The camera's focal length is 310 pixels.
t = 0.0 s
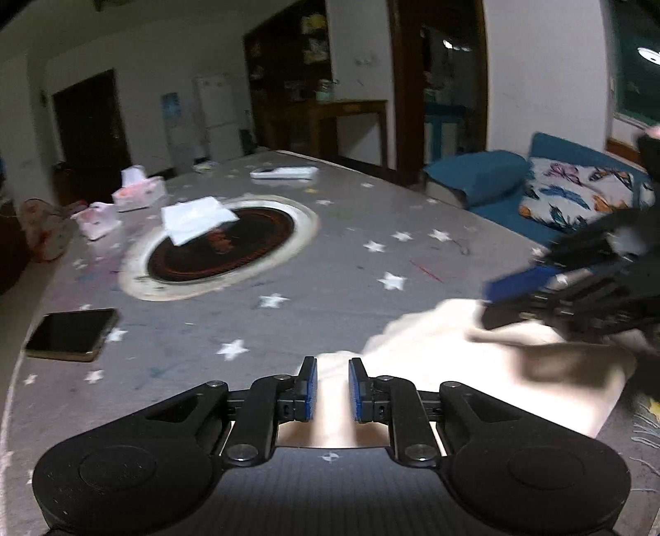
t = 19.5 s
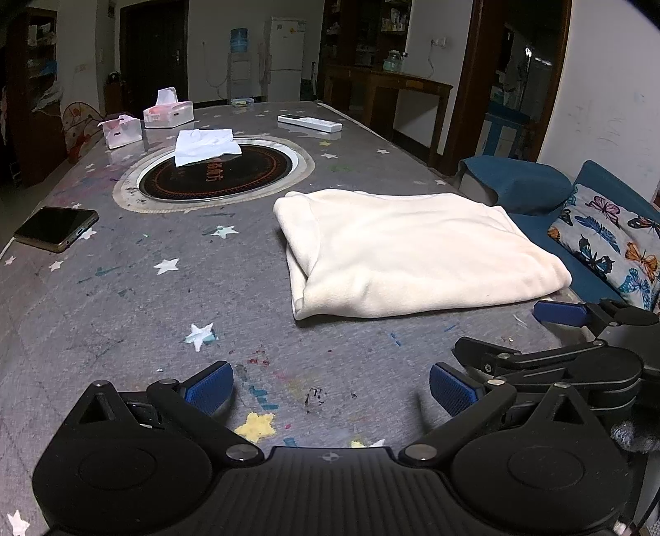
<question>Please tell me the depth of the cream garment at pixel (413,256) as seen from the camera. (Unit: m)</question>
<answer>0.244 m</answer>
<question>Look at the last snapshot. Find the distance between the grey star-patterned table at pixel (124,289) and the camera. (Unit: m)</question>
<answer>0.216 m</answer>
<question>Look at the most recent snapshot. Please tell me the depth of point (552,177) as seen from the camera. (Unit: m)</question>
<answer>1.105 m</answer>
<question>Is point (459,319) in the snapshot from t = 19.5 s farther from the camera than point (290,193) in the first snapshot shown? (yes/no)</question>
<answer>no</answer>
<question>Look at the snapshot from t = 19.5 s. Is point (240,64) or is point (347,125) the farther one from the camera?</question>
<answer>point (240,64)</answer>
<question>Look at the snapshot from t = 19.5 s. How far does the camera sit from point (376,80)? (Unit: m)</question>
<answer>1.752 m</answer>
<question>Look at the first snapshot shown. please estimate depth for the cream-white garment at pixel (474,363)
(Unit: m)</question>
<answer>0.186 m</answer>
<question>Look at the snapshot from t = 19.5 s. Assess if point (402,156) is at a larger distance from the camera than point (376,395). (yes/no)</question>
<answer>yes</answer>
